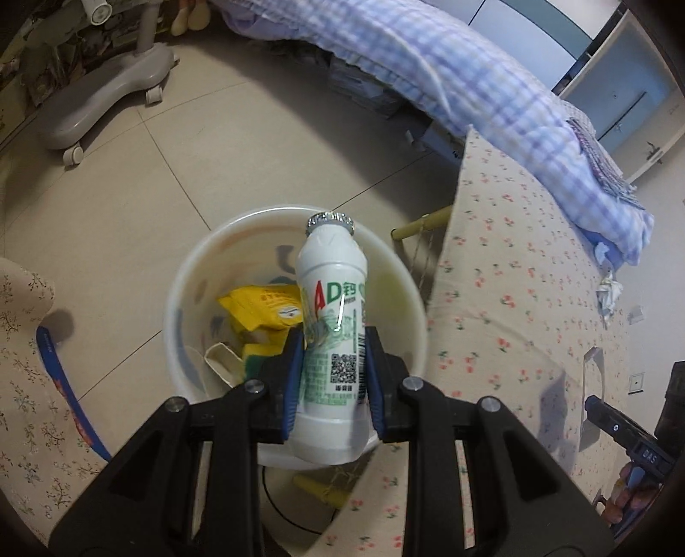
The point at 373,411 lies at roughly 8 cm from the camera.
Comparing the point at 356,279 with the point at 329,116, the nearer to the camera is the point at 356,279.
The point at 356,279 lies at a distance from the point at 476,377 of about 15 cm.
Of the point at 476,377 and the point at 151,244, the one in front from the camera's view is the point at 476,377.
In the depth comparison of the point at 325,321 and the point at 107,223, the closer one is the point at 325,321.
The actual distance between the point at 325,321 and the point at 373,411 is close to 4 cm.
